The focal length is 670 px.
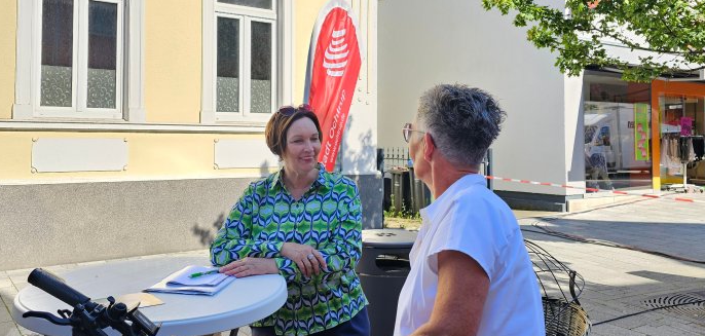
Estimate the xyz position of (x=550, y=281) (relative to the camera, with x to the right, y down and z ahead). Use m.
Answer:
(2.15, 1.23, 7.31)

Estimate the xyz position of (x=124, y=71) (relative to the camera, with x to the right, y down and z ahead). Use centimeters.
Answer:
(-290, -123, 847)

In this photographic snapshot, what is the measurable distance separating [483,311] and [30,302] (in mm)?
1490

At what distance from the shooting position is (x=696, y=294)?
7077mm

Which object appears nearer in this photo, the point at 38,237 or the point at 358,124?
the point at 38,237

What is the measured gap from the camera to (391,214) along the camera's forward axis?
1307 centimetres

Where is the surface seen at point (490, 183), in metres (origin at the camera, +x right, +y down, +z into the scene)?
(2.78, 0.31, 13.58)

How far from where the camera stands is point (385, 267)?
370 centimetres

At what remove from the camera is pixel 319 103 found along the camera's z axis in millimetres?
8342

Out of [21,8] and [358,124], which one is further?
[358,124]

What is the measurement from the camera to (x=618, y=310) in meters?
6.30

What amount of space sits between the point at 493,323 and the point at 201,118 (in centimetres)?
781

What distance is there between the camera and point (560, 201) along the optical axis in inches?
588

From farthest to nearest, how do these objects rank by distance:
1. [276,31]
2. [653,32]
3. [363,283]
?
[276,31] > [653,32] > [363,283]

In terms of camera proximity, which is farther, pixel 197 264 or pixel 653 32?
pixel 653 32

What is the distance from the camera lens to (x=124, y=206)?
27.1 ft

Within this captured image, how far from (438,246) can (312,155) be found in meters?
1.29

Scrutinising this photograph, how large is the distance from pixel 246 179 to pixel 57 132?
256 centimetres

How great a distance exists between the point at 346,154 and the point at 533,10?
4070mm

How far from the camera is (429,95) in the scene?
181 cm

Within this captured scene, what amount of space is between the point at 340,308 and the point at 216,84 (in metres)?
7.10

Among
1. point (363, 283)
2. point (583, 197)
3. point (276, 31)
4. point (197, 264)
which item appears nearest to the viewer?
point (197, 264)

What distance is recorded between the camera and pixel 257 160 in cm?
953
